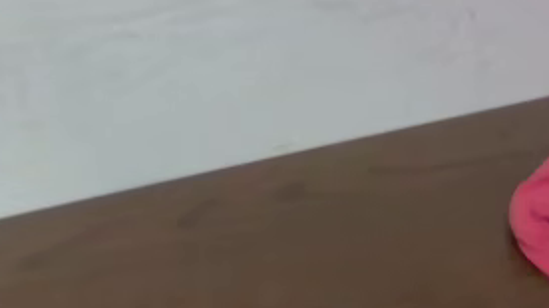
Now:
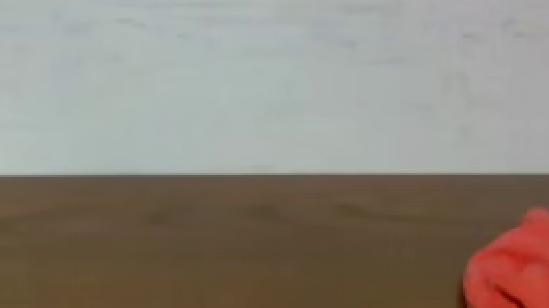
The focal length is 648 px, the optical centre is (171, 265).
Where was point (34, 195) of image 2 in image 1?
[67, 224]
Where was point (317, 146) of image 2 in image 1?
[334, 114]
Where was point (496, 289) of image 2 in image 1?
[545, 219]
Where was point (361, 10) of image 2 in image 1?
out of view
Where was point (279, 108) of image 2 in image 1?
[287, 85]
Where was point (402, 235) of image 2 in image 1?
[438, 185]
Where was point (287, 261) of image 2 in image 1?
[323, 236]
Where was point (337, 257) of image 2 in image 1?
[374, 221]
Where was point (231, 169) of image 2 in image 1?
[253, 157]
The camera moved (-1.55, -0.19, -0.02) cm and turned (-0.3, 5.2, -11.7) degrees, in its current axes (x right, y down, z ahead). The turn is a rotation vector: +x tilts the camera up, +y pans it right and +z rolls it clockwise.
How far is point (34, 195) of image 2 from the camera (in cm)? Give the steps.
In image 1: (67, 224)
Lens distortion: small
With the camera's turn undone = (67, 224) rotated by (0.3, -5.2, 11.7) degrees = (17, 193)
Parallax in x = 17 - 34 = -17 px
Pixels from centre = 17 - 171 = -154 px
Depth = (focal length * move right - pixels from centre * move ahead) / parallax = (648 * (-1.55) - (-154) * (-0.02)) / (-17) = (-1004.4 - 3.08) / (-17) = -1007.48 / (-17) = 59.3 cm
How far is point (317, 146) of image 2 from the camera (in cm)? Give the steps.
In image 1: (334, 114)
Lens distortion: small
With the camera's turn undone = (334, 114) rotated by (0.3, -5.2, 11.7) degrees = (300, 143)
Parallax in x = 300 - 317 = -17 px
Pixels from centre = 300 - 171 = 129 px
Depth = (focal length * move right - pixels from centre * move ahead) / parallax = (648 * (-1.55) - 129 * (-0.02)) / (-17) = (-1004.4 - (-2.58)) / (-17) = -1001.82 / (-17) = 58.9 cm
